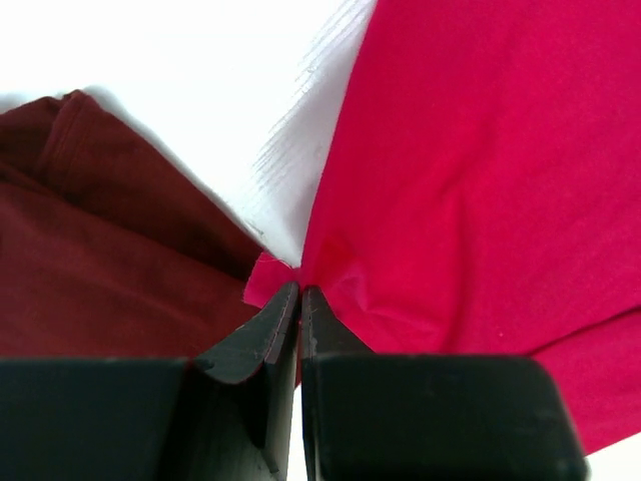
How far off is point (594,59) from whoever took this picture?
Point (594,59) sits about 18.6 cm away.

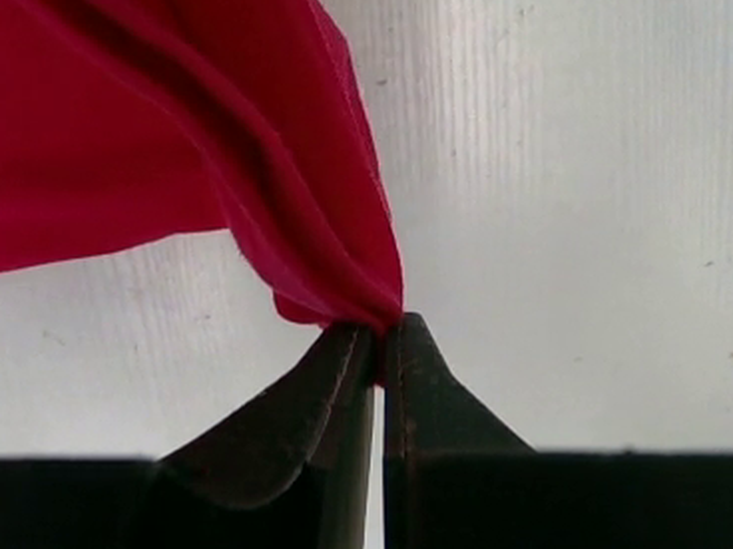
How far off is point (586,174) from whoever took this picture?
Point (586,174) sits about 28.7 cm away.

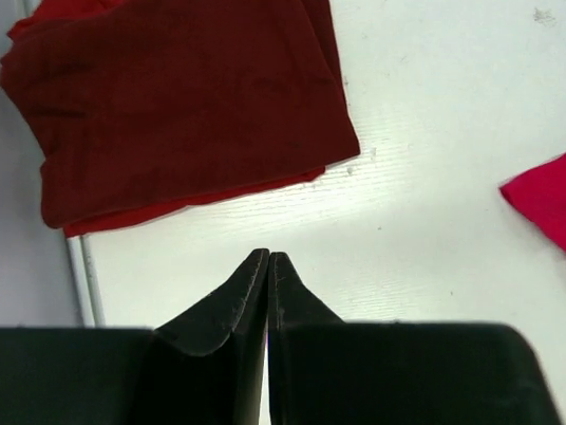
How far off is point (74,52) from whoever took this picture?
Point (74,52) sits about 35.8 cm away.

